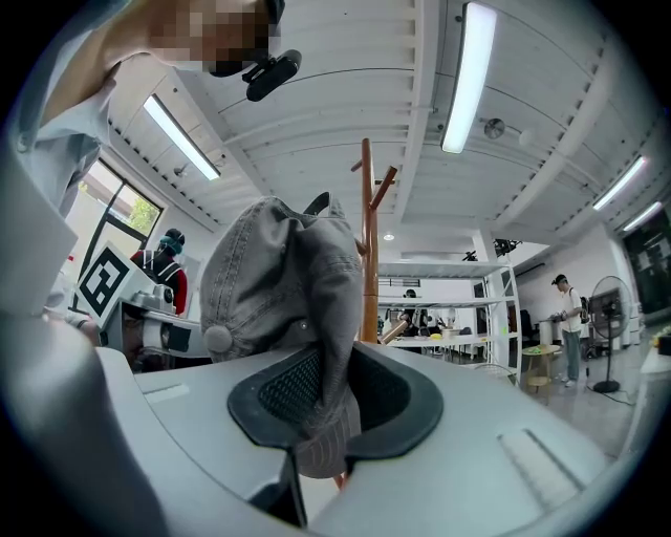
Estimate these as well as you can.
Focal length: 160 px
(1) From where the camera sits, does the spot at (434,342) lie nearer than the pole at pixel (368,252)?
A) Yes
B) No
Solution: B
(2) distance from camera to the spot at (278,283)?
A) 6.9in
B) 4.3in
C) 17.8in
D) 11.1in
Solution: B
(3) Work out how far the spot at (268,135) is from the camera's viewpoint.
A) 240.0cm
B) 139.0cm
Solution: B
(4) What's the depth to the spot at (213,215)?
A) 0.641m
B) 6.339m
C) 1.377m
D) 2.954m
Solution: D
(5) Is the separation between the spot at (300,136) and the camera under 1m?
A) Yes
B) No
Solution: B
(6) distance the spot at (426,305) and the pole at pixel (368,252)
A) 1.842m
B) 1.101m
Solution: A
